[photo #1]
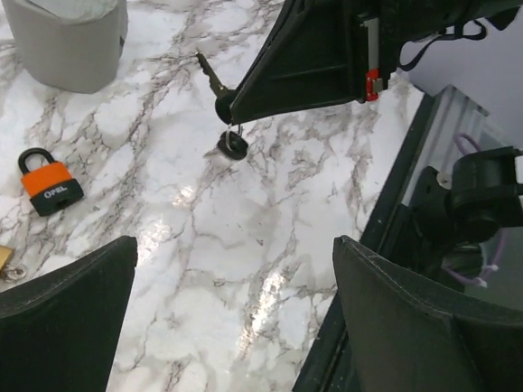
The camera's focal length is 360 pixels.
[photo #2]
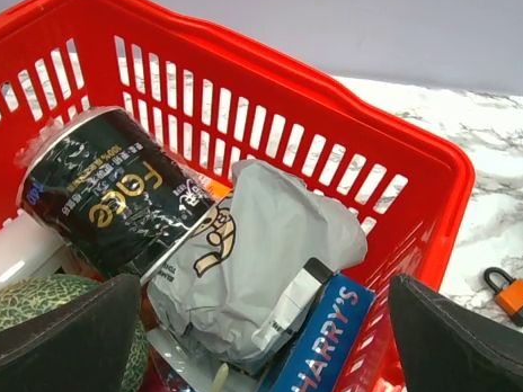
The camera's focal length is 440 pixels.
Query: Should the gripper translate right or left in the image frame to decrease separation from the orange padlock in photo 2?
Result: Right.
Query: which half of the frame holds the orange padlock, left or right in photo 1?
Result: Left.
